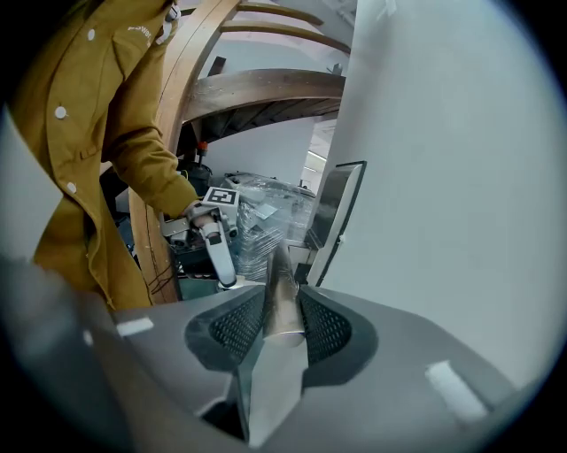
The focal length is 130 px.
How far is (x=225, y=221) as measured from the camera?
0.765ft

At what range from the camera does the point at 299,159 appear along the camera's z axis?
204.2 cm

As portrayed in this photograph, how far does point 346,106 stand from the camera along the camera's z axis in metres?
0.165

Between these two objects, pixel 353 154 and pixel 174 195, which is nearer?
pixel 353 154

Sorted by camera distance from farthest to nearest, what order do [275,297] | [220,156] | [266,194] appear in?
1. [220,156]
2. [266,194]
3. [275,297]

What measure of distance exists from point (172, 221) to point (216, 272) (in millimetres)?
130

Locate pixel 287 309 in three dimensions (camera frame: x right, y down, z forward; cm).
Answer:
(0.2, 6.6, 9.3)

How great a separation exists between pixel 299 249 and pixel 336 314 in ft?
0.364

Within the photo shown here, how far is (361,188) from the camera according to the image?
0.119 metres

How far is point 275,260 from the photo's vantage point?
5.44 inches

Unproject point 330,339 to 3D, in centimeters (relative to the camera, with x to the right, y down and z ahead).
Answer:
(2.7, 6.7, 6.1)

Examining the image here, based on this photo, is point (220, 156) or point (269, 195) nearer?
point (269, 195)

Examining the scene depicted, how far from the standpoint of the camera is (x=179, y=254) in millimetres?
208

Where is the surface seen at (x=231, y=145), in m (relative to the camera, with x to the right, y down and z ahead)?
(-0.658, -0.979, 1.467)

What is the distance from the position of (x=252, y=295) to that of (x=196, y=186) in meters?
1.117

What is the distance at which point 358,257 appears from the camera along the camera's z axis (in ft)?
0.349

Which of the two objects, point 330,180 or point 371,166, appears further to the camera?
point 330,180

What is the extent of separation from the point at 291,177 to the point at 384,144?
213.4cm

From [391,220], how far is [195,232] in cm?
26.7

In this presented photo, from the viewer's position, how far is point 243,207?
782 millimetres

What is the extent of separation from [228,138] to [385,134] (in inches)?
71.66

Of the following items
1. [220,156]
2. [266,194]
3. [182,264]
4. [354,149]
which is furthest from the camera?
[220,156]

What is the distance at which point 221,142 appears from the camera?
54.77 inches
